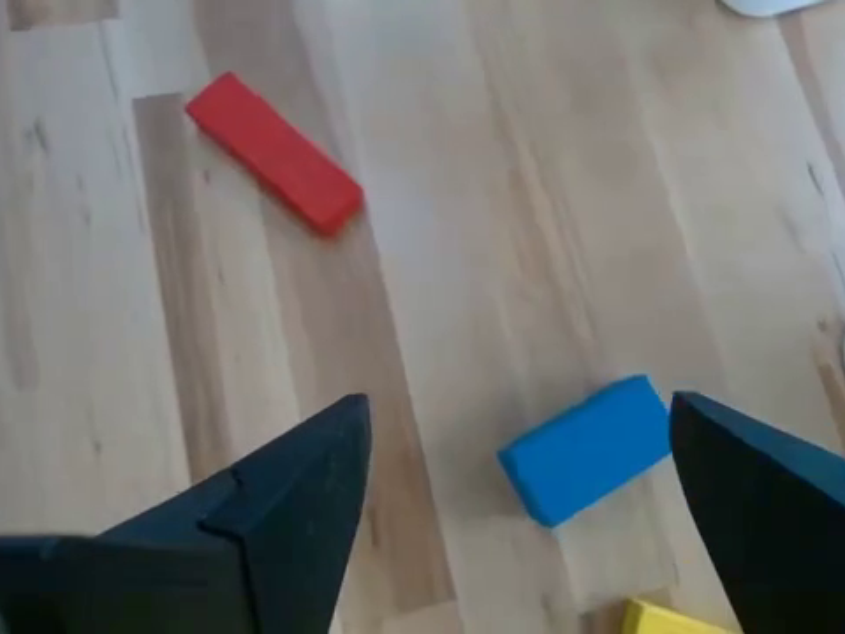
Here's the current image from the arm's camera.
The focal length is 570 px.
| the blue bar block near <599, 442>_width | 3 centimetres. |
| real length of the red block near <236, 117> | 8 centimetres. |
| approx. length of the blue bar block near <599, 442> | 6 centimetres. |
